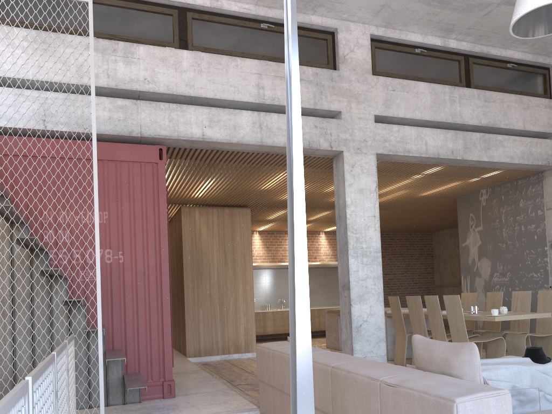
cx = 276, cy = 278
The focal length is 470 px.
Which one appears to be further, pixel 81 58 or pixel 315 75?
pixel 315 75

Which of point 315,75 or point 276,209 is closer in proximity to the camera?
point 315,75

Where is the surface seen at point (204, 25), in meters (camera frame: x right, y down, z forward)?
(-0.93, -3.27, 6.10)

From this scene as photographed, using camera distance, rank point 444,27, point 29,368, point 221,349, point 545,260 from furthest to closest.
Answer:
point 221,349
point 545,260
point 444,27
point 29,368

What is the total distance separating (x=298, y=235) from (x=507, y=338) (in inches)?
236

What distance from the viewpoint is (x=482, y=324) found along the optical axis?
31.9ft

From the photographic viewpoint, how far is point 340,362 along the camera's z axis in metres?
3.34

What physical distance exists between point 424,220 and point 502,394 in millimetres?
12077

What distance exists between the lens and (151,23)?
5.87 meters

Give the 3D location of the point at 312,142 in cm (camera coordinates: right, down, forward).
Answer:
(49, -184, 642)

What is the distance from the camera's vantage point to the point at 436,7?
21.2 ft

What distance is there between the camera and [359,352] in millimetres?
6508

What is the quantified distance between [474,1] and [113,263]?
19.3 ft

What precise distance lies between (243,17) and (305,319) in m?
5.55

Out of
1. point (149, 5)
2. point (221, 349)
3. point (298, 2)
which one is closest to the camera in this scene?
point (149, 5)

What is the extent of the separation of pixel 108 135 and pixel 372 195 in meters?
3.57

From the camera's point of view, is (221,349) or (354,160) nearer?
(354,160)

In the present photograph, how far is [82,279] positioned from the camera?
5.48 metres

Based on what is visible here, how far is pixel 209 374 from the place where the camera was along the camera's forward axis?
736 cm

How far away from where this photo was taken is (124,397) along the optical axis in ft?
18.2

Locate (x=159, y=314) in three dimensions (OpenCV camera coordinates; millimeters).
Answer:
(-1420, 435, 5752)

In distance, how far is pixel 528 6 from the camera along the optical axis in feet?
10.0

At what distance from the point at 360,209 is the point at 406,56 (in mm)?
2565
